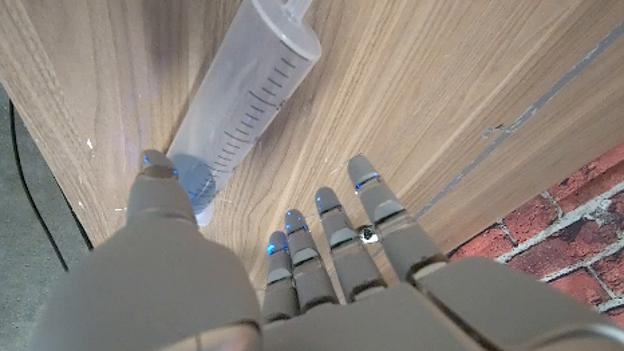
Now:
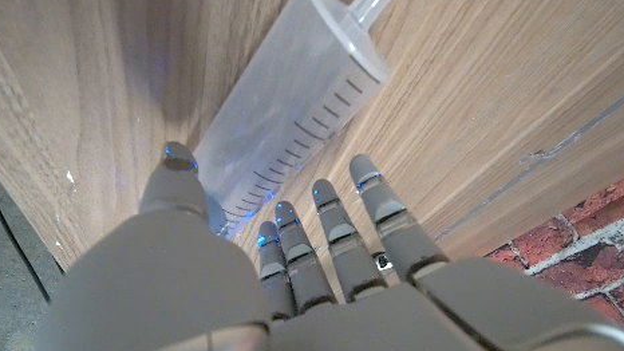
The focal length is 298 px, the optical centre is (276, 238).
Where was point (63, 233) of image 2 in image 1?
[84, 194]
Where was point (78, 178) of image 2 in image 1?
[95, 145]
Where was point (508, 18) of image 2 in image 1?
[432, 7]
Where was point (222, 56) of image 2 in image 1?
[200, 45]
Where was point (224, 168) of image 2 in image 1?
[203, 132]
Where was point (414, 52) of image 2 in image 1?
[356, 38]
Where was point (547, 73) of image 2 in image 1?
[483, 52]
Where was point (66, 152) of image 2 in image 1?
[86, 122]
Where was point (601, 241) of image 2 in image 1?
[583, 217]
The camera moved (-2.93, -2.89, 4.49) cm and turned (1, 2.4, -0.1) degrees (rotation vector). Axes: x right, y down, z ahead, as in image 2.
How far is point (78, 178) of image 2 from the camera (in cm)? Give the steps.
Match in image 1: (95, 145)
Lens distortion: small, but non-square pixels can throw off triangulation
Depth by eye ≈ 17.5 cm
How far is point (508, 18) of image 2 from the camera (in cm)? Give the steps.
Match in image 1: (432, 7)
Lens distortion: small, but non-square pixels can throw off triangulation
Depth by eye ≈ 16.1 cm
